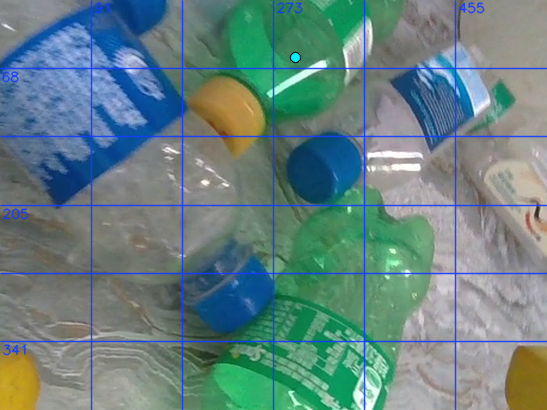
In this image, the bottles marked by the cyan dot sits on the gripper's right.
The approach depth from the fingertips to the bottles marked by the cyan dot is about 5 inches.
